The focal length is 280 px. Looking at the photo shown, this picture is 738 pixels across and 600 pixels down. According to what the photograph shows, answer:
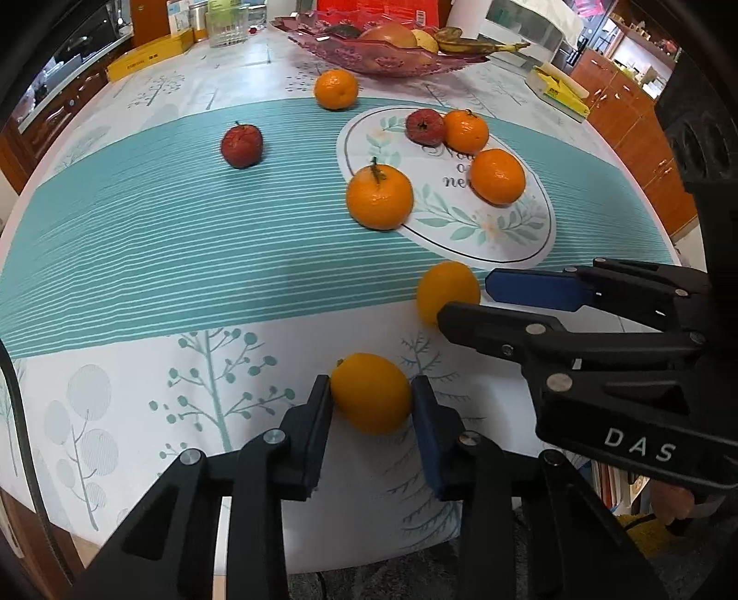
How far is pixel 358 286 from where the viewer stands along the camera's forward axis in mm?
151

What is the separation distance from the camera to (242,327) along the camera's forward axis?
0.433 feet

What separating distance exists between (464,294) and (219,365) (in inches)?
4.84

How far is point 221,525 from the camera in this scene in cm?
9.4

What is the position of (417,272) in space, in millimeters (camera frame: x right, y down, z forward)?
(29, -23, 161)

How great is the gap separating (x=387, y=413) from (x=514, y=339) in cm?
5.5

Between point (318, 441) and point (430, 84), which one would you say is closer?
point (318, 441)

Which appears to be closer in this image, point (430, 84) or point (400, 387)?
point (400, 387)

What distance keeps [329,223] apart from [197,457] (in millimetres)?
140

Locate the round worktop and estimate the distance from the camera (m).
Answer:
(139, 259), 0.133 m

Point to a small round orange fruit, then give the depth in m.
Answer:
(370, 393), 0.103 m

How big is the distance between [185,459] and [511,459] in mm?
97

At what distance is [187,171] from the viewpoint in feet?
0.54

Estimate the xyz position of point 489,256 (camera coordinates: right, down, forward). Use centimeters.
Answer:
(8.2, -3.8, 17.6)

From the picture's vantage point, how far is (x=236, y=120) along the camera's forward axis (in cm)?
19.2

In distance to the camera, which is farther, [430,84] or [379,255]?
[430,84]

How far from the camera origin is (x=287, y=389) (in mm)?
125

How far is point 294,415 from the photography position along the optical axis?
0.302 ft

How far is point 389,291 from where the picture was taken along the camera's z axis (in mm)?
153
